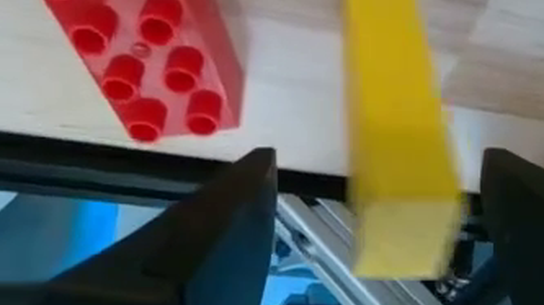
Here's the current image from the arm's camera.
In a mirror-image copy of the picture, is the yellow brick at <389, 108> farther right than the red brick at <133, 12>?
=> no
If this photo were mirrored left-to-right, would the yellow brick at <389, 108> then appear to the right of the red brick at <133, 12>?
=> no
